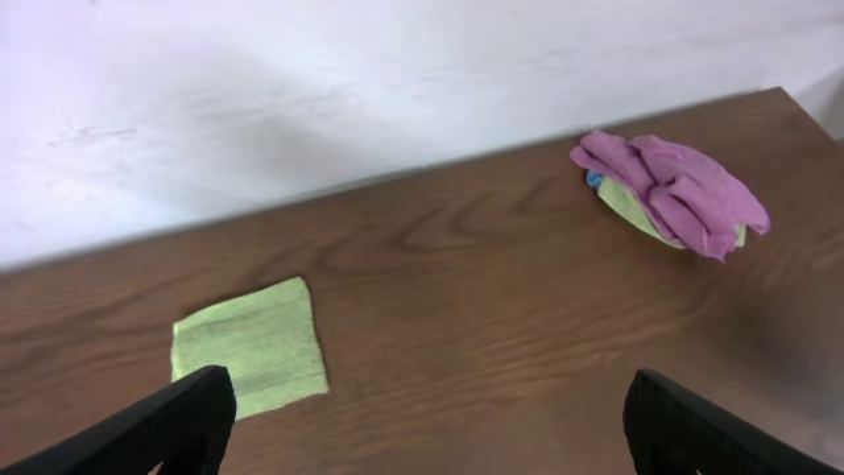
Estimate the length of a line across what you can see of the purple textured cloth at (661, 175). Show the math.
Physical span ≈ 23.4 cm
Edge pixels: (611, 134), (736, 237)
Apparent span = √((736 - 611)² + (237 - 134)²) = 162 px
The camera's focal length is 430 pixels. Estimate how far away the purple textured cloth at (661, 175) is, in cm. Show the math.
Distance from the camera = focal length × physical span / apparent span = 430 × 23.4 / 162 = 62.1 cm
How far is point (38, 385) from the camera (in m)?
0.477
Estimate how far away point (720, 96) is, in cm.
84.6
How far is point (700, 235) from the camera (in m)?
0.594
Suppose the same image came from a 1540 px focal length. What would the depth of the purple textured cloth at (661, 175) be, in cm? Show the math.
Distance from the camera = focal length × physical span / apparent span = 1540 × 23.4 / 162 = 222.4 cm
